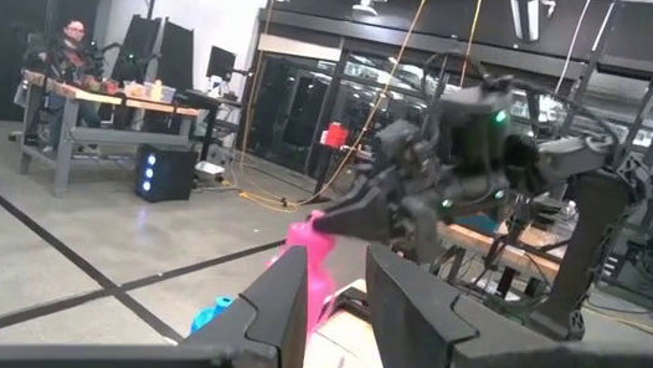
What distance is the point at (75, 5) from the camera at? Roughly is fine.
It's about 4.0 m away.

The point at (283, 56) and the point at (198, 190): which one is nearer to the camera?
I'd say the point at (198, 190).

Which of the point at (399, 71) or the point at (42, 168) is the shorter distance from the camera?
The point at (42, 168) is closer.

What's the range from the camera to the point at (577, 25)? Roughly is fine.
It's about 4.1 m away.

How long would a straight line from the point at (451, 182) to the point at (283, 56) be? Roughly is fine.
Around 5.4 m, point to point.

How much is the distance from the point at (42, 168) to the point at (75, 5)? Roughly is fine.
It's about 1.7 m.

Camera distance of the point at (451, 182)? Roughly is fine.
It's roughly 0.4 m from the lens.

